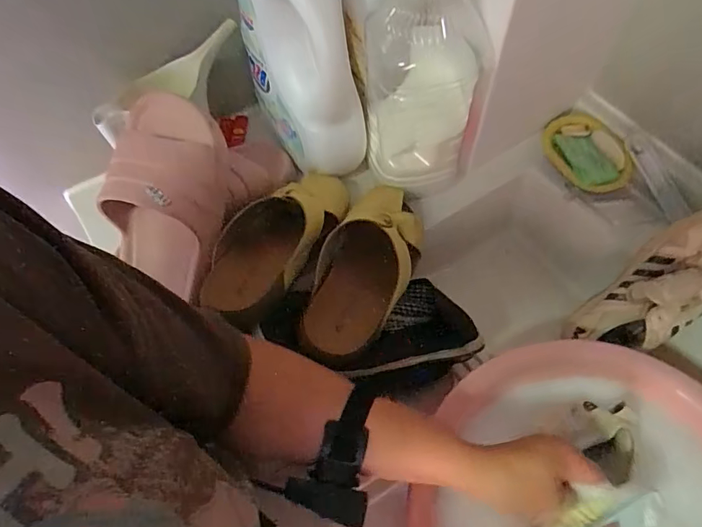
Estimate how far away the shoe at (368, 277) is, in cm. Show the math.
Edge pixels: (405, 197), (307, 355)
Actual size across the view ≈ 20.6 cm
Size in pixels = √((405 − 307)² + (355 − 197)²) = 186 px
Focal length ≈ 460 px
Depth = focal length × actual size ÷ size in pixels = 460 × 20.6 ÷ 186 = 50.9 cm
